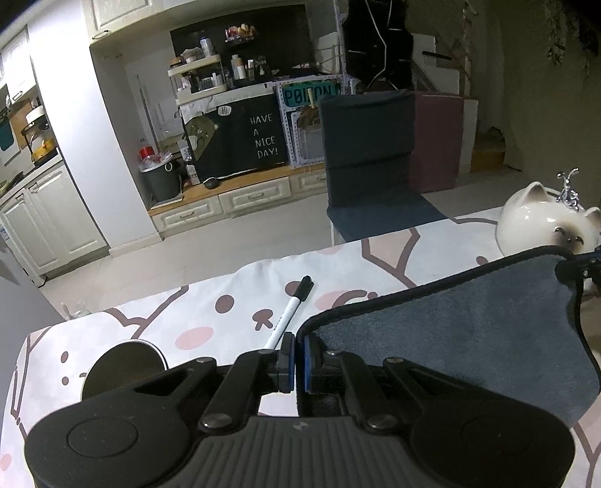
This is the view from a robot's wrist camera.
viewer distance to the spot at pixel (x=163, y=400): 0.2 ft
the spot at pixel (x=367, y=152) depth value: 3.0 ft
the spot at pixel (x=445, y=127) depth value: 5.0 ft
the spot at pixel (x=170, y=245) z-depth: 5.9 ft
the spot at pixel (x=448, y=77) camera depth: 4.7 ft
the spot at pixel (x=479, y=113) distance from lens: 6.8 ft
real distance the spot at pixel (x=170, y=245) to the spot at pixel (x=367, y=152): 4.8 ft
